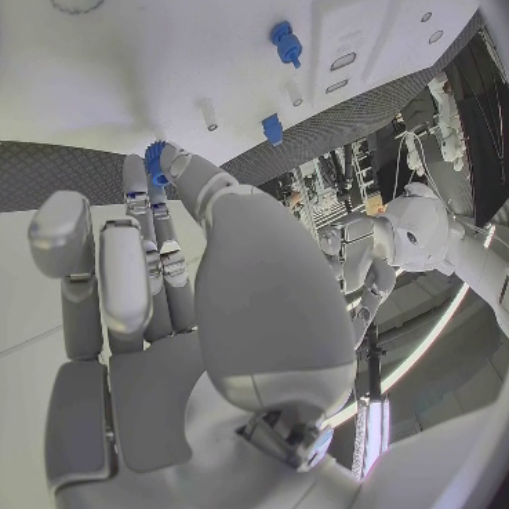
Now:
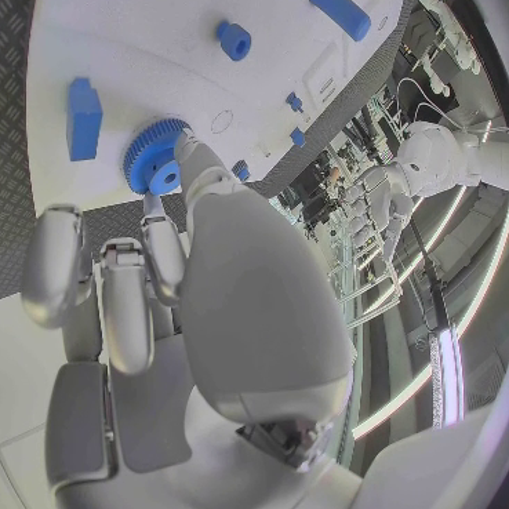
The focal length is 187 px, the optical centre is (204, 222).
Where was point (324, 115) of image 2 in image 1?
[316, 120]
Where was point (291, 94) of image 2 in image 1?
[289, 22]
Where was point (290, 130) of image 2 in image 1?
[267, 113]
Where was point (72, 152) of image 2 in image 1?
moved
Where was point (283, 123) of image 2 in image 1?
[258, 86]
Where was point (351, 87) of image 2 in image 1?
[357, 105]
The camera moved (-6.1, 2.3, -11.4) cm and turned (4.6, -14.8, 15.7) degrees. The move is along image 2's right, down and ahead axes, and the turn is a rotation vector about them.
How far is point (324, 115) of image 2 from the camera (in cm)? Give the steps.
Same point in image 1: (316, 120)
Lens distortion: too large to triangulate
Depth ~ 32.6 cm
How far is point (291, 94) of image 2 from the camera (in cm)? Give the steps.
Same point in image 1: (289, 22)
Lens distortion: too large to triangulate
Depth ~ 18.6 cm
